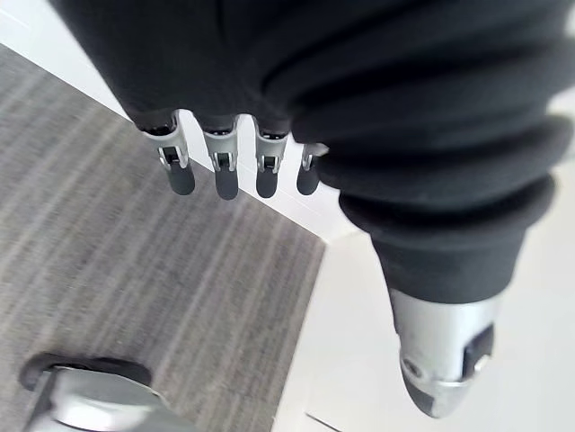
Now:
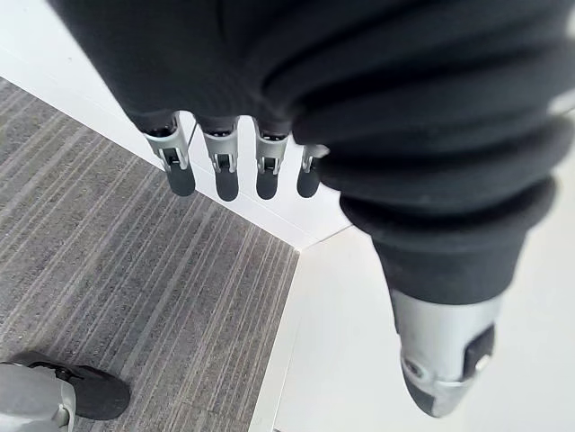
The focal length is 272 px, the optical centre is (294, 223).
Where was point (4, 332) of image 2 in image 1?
[54, 325]
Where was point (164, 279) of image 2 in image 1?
[200, 271]
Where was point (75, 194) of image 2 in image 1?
[113, 188]
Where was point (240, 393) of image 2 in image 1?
[270, 378]
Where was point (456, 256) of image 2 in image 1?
on the gripper
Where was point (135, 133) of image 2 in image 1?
hidden
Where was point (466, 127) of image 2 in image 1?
on the gripper
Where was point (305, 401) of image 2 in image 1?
[337, 395]
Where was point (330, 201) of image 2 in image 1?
hidden
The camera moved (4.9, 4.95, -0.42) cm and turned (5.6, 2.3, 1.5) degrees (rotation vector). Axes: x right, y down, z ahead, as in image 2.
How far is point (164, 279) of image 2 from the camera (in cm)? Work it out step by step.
Same point in image 1: (200, 271)
Lens distortion: small
Without the rotation = (200, 271) rotated by (-5.6, -2.3, -1.5) degrees = (187, 303)
Shift in y = 303 - 279 = 24 px
Pixels from centre = 303 - 223 = 80 px
Depth = (focal length × move down - pixels from centre × move ahead) / shift = (272 × 4.95 - 80 × (-0.42)) / 24 = (1346.4 - (-33.6)) / 24 = 1380 / 24 = 57.5 cm
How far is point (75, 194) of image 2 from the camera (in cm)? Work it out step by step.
Same point in image 1: (113, 188)
Lens distortion: small
Without the rotation = (113, 188) rotated by (-5.6, -2.3, -1.5) degrees = (98, 219)
Shift in y = 219 - 194 = 25 px
Pixels from centre = 219 - 223 = -4 px
Depth = (focal length × move down - pixels from centre × move ahead) / shift = (272 × 4.95 - (-4) × (-0.42)) / 25 = (1346.4 - 1.68) / 25 = 1344.72 / 25 = 53.8 cm
